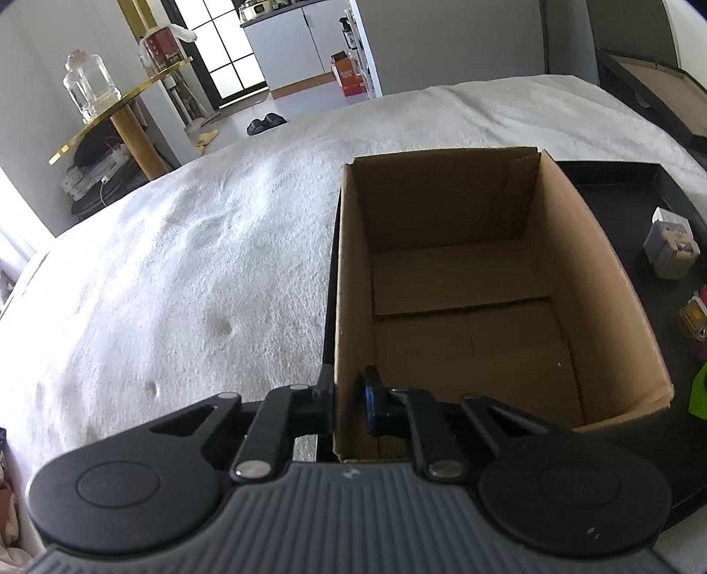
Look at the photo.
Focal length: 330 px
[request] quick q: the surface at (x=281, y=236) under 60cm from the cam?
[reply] Yes.
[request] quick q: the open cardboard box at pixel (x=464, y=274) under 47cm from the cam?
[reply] Yes.
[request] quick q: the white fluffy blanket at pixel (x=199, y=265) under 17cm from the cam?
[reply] No.
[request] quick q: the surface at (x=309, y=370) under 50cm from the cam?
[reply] Yes.
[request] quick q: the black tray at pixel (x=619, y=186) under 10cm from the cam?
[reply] No.
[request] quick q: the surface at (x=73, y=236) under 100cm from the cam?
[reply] Yes.
